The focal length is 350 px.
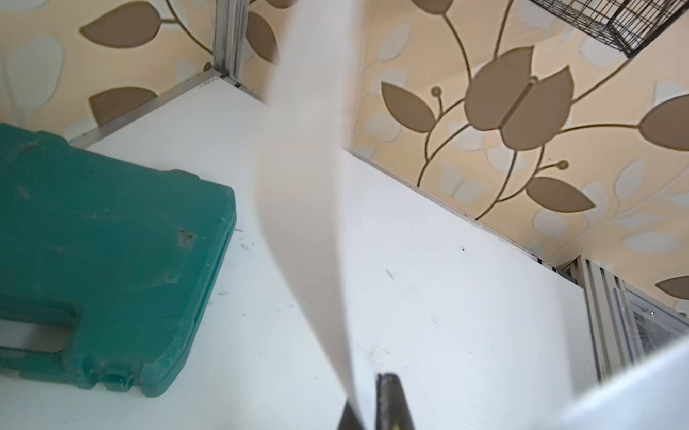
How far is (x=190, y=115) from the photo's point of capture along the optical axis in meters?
0.512

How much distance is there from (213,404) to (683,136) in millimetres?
645

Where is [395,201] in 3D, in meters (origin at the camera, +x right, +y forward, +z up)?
(0.082, 0.535, 0.021)

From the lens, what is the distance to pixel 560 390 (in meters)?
0.419

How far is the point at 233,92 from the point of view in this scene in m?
0.575

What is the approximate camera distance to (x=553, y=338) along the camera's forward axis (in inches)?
18.28

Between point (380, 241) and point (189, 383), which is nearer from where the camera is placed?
point (189, 383)

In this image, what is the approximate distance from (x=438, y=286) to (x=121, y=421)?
1.138 ft

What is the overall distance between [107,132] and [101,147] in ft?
0.131

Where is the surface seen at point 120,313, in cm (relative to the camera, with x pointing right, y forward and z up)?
(-16.8, 28.4, -6.9)

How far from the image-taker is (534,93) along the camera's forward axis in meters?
0.478

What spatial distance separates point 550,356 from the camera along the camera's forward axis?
44.6cm

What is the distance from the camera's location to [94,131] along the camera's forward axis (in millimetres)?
465

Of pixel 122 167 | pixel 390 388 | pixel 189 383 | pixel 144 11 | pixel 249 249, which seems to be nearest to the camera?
pixel 390 388

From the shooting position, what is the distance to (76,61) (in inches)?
16.02

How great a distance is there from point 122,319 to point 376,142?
0.465 metres

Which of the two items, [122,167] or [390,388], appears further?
[122,167]
